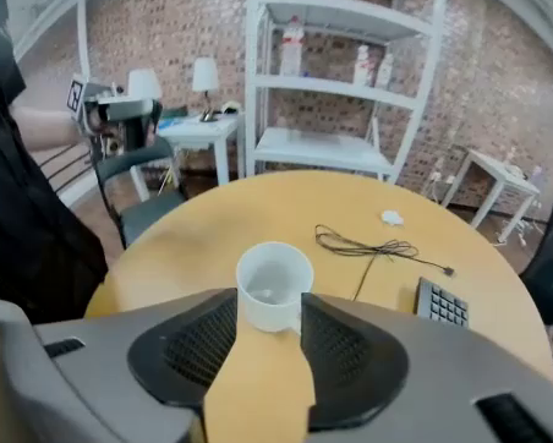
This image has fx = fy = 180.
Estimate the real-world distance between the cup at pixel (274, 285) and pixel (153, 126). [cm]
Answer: 32.7 centimeters.
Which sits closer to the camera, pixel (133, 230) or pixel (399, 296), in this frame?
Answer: Pixel (399, 296).
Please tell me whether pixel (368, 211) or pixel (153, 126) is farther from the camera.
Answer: Pixel (368, 211).
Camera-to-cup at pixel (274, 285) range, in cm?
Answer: 27.4 centimeters.
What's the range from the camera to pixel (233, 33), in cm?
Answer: 100.5 centimeters.
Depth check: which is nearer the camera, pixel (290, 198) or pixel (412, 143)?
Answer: Pixel (290, 198).
